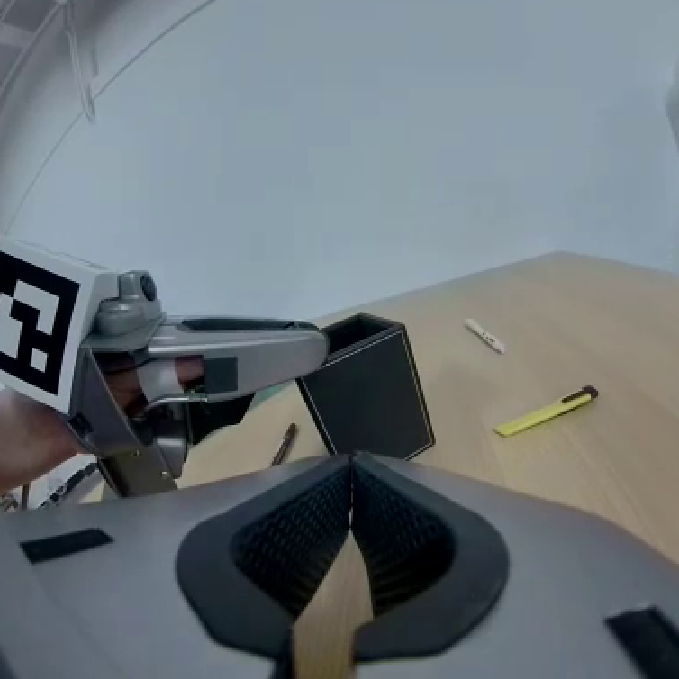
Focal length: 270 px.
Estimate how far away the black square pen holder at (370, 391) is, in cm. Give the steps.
Actual size ~ 8.5 cm
Opposite edges: (306, 407), (418, 377)
Size in pixels = sqrt((418 - 306)**2 + (407 - 377)**2) = 116 px
Distance from the camera = focal length * actual size / size in pixels = 270 * 8.5 / 116 = 19.8 cm
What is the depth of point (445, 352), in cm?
38.4
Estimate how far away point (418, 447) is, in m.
0.214
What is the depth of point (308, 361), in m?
0.161
